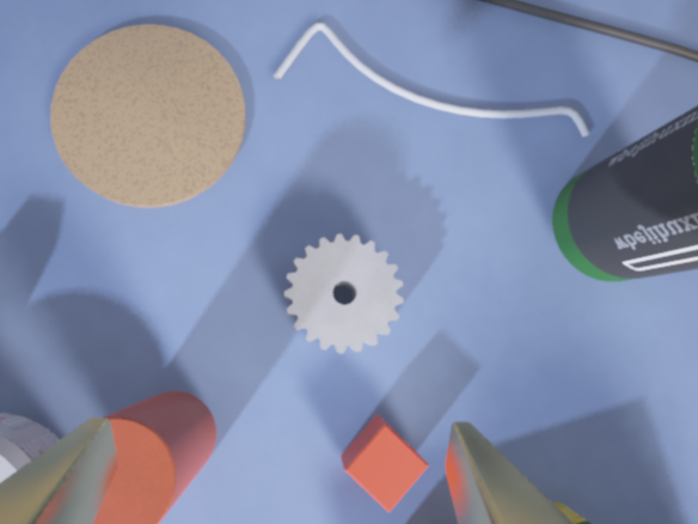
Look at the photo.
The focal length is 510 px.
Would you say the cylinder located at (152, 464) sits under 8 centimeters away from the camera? no
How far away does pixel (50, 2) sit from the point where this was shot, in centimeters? ~24.7 centimeters
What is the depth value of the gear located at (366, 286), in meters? ~0.219 meters
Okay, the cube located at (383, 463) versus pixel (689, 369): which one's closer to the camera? the cube located at (383, 463)
